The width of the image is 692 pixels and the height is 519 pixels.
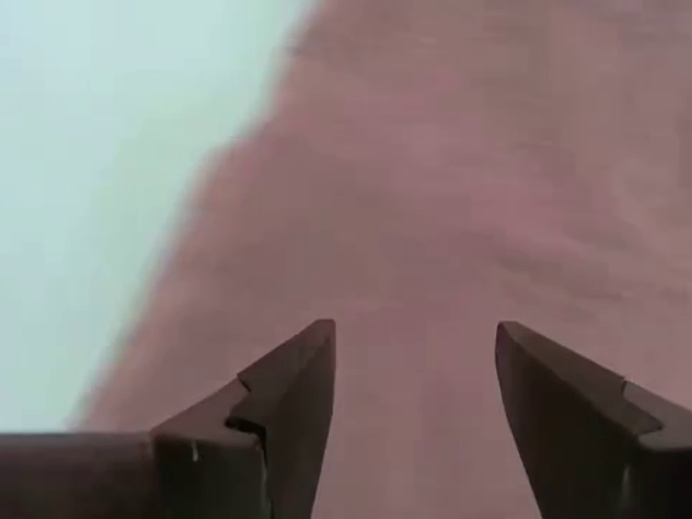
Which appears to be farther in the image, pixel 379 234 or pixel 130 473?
pixel 379 234

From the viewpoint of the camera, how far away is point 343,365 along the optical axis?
7.12 inches

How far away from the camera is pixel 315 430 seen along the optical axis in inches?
3.30

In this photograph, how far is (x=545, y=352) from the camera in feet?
0.28

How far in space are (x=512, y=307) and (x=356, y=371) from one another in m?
0.07

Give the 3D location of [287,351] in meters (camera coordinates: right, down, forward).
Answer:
(-0.011, 0.017, 0.087)

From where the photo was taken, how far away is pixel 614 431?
60 millimetres

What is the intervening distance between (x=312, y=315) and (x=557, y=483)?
0.12 metres

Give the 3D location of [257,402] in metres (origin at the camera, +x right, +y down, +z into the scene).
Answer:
(-0.013, 0.020, 0.067)

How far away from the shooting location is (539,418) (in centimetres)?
8.2

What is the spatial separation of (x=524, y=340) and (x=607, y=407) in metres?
0.03

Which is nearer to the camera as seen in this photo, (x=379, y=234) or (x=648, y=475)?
(x=648, y=475)

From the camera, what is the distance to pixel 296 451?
7.2 centimetres

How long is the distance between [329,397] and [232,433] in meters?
0.04

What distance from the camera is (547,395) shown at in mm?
79

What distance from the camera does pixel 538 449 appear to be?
83 millimetres

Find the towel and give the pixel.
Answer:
(557,188)

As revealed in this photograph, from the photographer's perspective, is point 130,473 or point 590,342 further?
point 590,342
